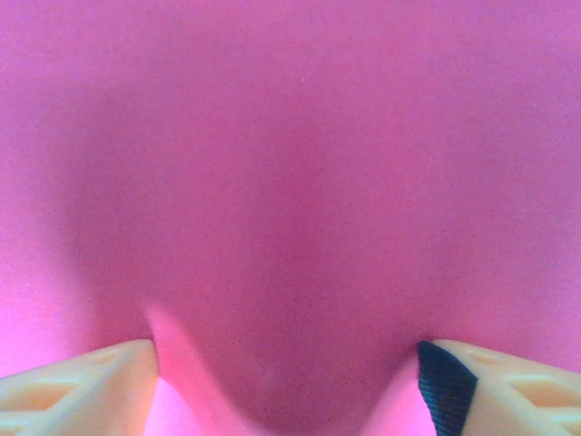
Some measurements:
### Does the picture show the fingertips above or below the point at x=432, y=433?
above

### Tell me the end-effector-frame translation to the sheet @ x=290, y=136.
0.1 centimeters left; 5.6 centimeters up; 0.6 centimeters forward

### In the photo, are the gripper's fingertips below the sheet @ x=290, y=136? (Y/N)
Y

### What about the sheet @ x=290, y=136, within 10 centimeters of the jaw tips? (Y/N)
Y

